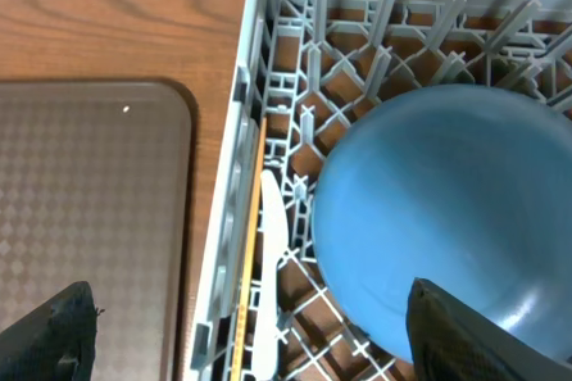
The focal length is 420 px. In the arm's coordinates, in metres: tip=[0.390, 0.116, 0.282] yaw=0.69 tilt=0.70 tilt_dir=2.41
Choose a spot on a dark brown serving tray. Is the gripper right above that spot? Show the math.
Dark brown serving tray: pixel (71, 217)
Where the gripper would land: (294, 287)
Error right in the picture ~ -0.216 m
Error up in the picture ~ 0.063 m
Picture right, in the arm's axes = (cos(yaw), sin(yaw)) = (cos(0.69), sin(0.69)) = (0.771, 0.637)
Picture up, in the arm's axes = (-sin(yaw), cos(yaw)) = (-0.637, 0.771)
Move = error right * picture right + error up * picture up = -0.216 * (0.771, 0.637) + 0.063 * (-0.637, 0.771) = (-0.207, -0.089) m
Target = tip + move = (0.390, 0.116) + (-0.207, -0.089) = (0.183, 0.027) m
Length of the move = sqrt((-0.207)**2 + (-0.089)**2) = 0.225 m
Lined up (within 0.02 m)? 0.225 >= 0.02, so no
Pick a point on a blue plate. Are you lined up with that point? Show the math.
Blue plate: pixel (470, 195)
Where the gripper would land: (294, 287)
Error right in the picture ~ 0.106 m
Error up in the picture ~ 0.054 m
Picture right, in the arm's axes = (cos(yaw), sin(yaw)) = (cos(0.69), sin(0.69)) = (0.771, 0.637)
Picture up, in the arm's axes = (-sin(yaw), cos(yaw)) = (-0.637, 0.771)
Move = error right * picture right + error up * picture up = 0.106 * (0.771, 0.637) + 0.054 * (-0.637, 0.771) = (0.047, 0.109) m
Target = tip + move = (0.390, 0.116) + (0.047, 0.109) = (0.437, 0.225) m
Length of the move = sqrt(0.047**2 + 0.109**2) = 0.119 m
Lined up (within 0.02 m)? 0.119 >= 0.02, so no
